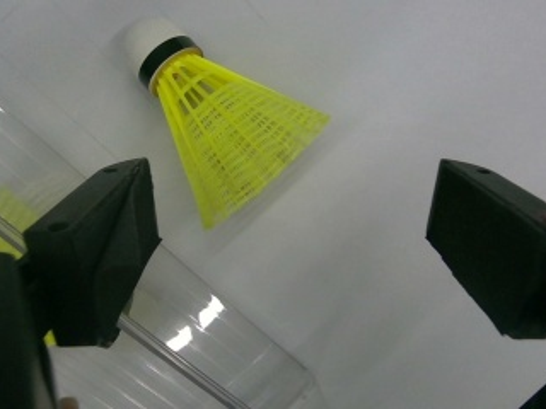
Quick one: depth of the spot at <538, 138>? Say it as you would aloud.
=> Eight inches.
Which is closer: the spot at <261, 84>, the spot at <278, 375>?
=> The spot at <261, 84>.
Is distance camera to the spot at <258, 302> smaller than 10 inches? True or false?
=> True.
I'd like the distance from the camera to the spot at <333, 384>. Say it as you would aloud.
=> Eight inches.
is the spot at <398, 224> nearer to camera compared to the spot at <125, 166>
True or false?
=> False.
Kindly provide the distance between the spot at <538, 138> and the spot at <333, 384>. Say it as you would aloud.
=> Seven inches.
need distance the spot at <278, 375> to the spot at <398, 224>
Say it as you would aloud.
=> Four inches.
